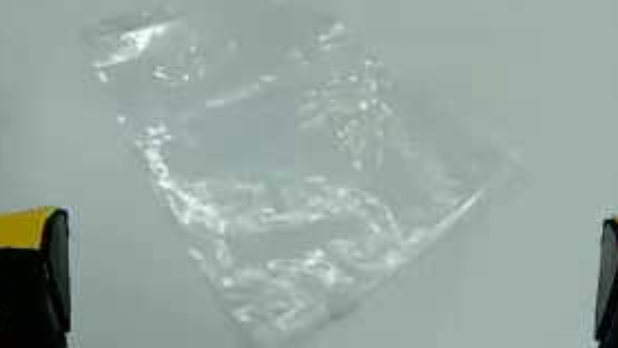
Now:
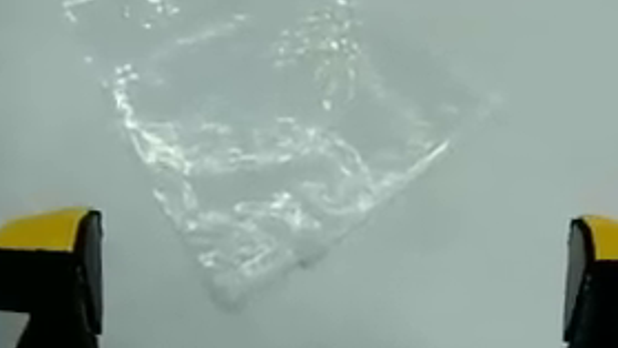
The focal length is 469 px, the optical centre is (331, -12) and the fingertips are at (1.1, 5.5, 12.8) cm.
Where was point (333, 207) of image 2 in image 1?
[363, 263]
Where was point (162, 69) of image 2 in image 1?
[195, 130]
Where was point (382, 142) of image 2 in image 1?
[409, 200]
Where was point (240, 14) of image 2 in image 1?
[267, 75]
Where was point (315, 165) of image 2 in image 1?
[346, 223]
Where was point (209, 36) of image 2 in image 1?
[239, 97]
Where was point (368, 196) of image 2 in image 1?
[397, 252]
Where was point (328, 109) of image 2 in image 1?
[358, 169]
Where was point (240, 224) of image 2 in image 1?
[274, 281]
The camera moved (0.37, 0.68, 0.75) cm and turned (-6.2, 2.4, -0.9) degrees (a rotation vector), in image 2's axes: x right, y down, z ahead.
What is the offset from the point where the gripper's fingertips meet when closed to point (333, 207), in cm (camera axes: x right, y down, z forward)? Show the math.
In image 1: (363, 263)
Lens distortion: too large to triangulate
Estimated depth: about 18.1 cm
Right of the camera: about 0.1 cm
Down from the camera: about 9.2 cm
Offset = (right, down, depth) - fingertips = (0.1, 9.2, 18.1) - (1.1, 5.5, 12.8) = (-1.0, 3.7, 5.3) cm
Between the fingers? no
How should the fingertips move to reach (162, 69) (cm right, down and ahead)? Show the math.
In image 1: (195, 130)
Lens distortion: large, but it has little effect on this depth
Without the rotation = (195, 130) rotated by (6.2, -2.4, 0.9) degrees = (175, 75)
Parallax in x = 175 - 162 = 13 px
Pixels from centre = 175 - 331 = -156 px
Depth = (focal length * move right - pixels from centre * move ahead) / parallax = (469 * 0.37 - (-156) * 0.75) / 13 = (173.53 - (-117)) / 13 = 290.53 / 13 = 22.3 cm
Right of the camera: about -8.6 cm
Down from the camera: about 4.1 cm
Offset = (right, down, depth) - fingertips = (-8.6, 4.1, 22.3) - (1.1, 5.5, 12.8) = (-9.7, -1.4, 9.5) cm
Between the fingers? no
